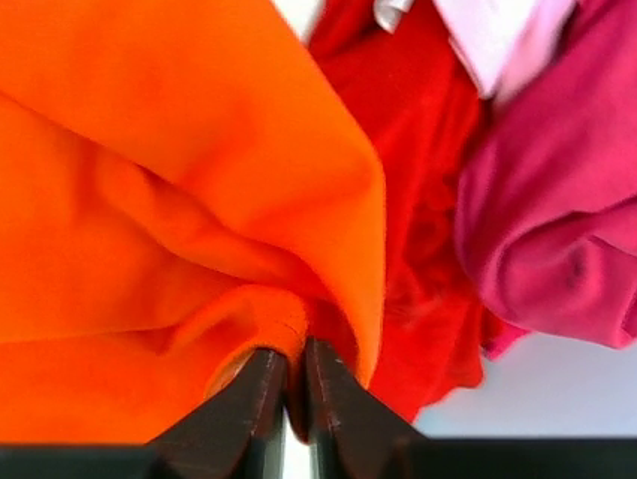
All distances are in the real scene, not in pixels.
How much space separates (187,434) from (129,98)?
0.429 ft

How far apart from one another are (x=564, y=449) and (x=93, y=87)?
182 millimetres

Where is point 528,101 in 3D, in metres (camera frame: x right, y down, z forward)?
(0.092, -0.061, 0.265)

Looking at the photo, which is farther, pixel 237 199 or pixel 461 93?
pixel 461 93

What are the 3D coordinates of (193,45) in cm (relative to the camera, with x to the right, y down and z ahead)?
(-3.8, -5.8, 17.9)

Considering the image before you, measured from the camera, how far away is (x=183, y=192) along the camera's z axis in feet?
0.631

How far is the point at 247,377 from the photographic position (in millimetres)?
109

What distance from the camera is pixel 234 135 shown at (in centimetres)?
17.8

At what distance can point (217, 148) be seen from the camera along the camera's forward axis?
0.180 meters

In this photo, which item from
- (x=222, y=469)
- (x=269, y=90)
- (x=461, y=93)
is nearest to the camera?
(x=222, y=469)

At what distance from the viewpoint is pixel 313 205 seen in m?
0.170

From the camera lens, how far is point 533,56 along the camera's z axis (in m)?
0.259

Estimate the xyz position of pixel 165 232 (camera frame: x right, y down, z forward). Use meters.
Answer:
(-0.050, -0.002, 0.192)

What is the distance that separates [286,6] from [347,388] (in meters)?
0.195

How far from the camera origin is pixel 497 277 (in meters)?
0.308

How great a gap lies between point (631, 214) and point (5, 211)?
24.1cm

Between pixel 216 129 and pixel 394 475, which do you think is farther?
pixel 216 129

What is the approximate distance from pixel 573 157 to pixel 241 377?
196mm

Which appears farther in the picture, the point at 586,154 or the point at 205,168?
the point at 586,154

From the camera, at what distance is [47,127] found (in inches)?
7.67

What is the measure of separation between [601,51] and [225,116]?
164mm

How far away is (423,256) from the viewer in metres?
0.337

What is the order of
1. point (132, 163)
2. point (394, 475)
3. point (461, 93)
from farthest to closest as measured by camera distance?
point (461, 93) > point (132, 163) > point (394, 475)
